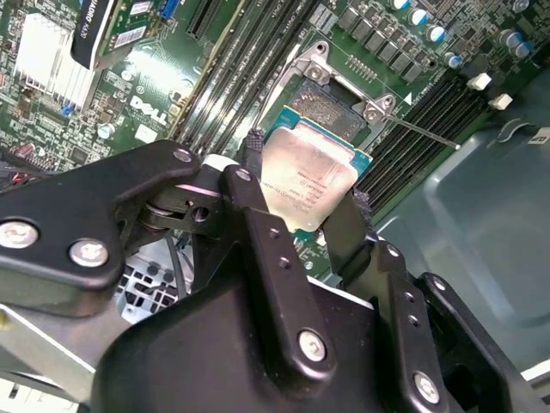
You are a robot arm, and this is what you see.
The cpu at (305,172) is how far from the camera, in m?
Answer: 0.14 m.
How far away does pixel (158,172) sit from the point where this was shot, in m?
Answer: 0.09 m.
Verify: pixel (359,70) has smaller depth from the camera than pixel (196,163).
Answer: No.
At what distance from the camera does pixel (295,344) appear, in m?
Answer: 0.06 m.
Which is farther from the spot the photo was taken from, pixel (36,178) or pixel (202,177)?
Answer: Pixel (36,178).
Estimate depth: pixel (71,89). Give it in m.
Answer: 0.22 m.
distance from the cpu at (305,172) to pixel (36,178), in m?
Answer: 0.23 m.
